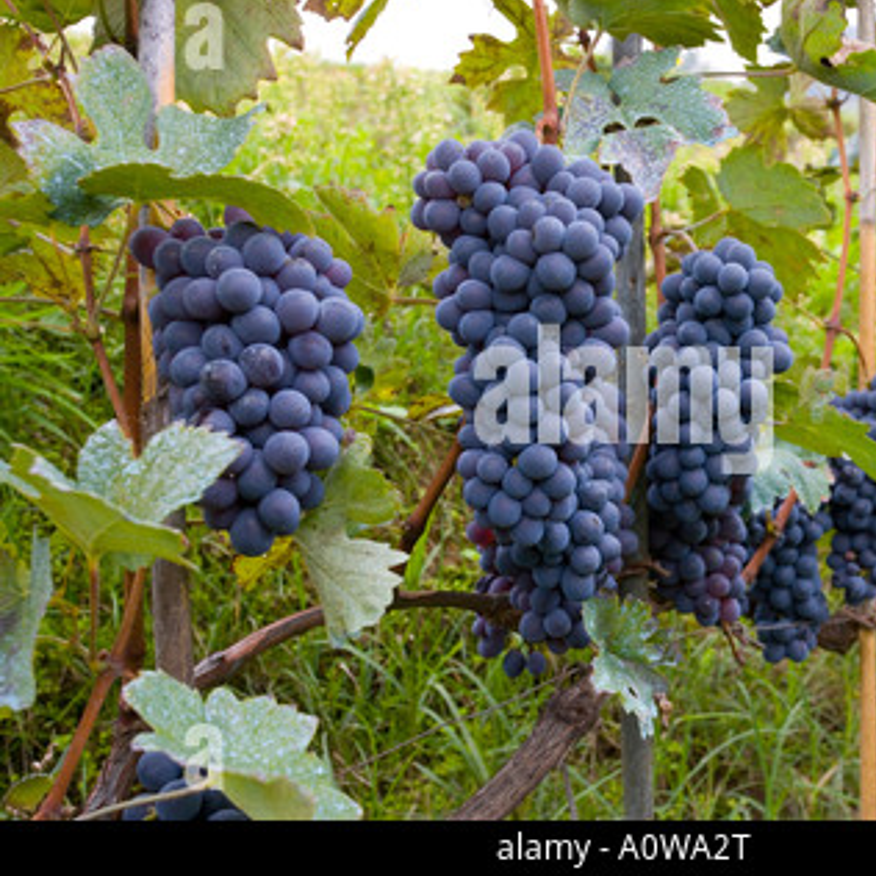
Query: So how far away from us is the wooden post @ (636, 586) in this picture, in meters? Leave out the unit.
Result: 0.838
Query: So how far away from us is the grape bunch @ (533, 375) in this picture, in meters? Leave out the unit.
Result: 0.696
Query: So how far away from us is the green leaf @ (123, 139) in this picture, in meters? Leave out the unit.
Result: 0.641
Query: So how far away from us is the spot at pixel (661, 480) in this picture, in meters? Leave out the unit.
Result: 0.820
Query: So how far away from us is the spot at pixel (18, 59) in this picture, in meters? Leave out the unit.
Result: 0.788
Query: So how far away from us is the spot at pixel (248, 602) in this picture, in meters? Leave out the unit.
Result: 1.246
